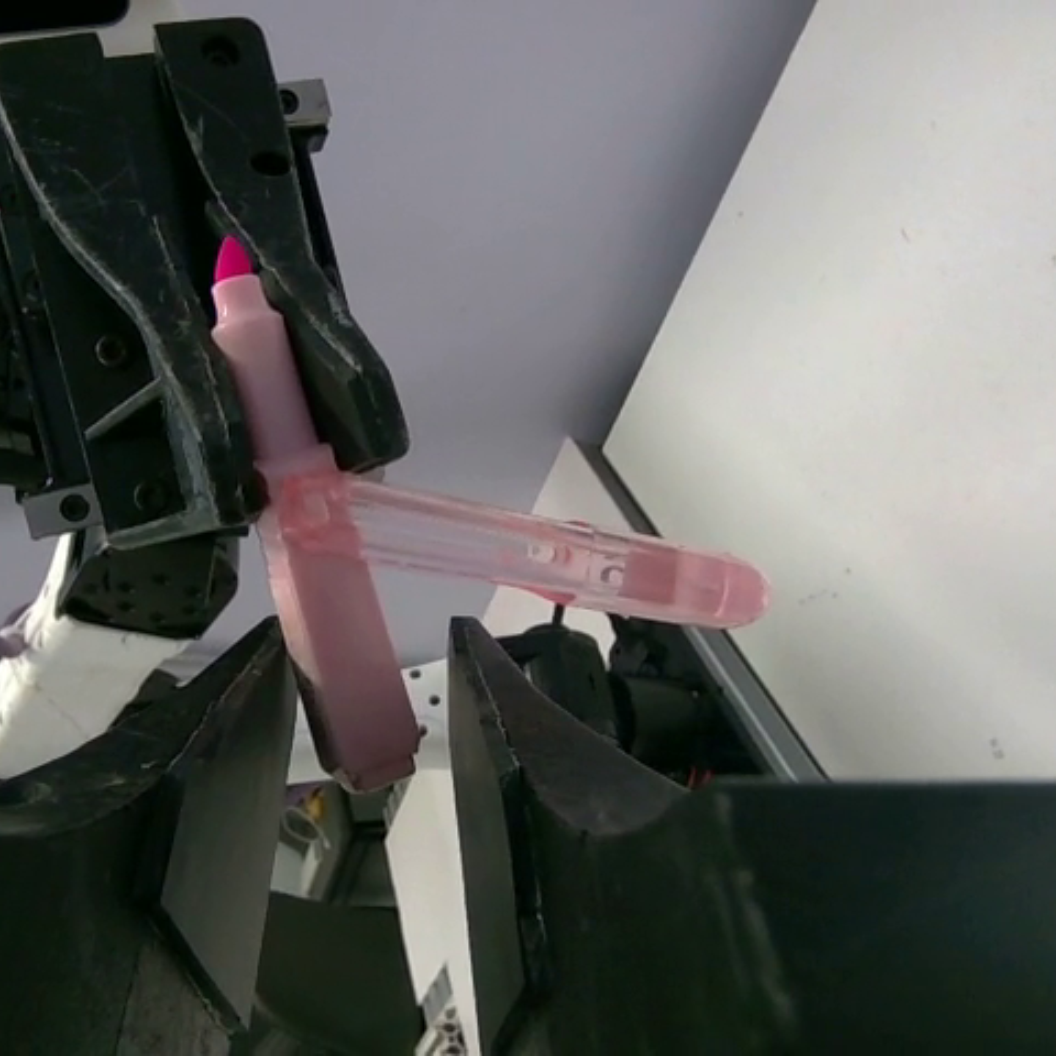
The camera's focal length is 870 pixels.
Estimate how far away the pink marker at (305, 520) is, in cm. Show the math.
Actual size ≈ 8.0 cm
Edges: (225, 240), (381, 786)
Size in pixels = √((381 - 225)² + (786 - 240)²) = 568 px
Distance from the camera = focal length · actual size / size in pixels = 870 · 8.0 / 568 = 12.3 cm
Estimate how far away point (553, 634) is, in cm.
51.3
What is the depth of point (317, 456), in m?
0.117
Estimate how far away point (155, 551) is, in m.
0.298
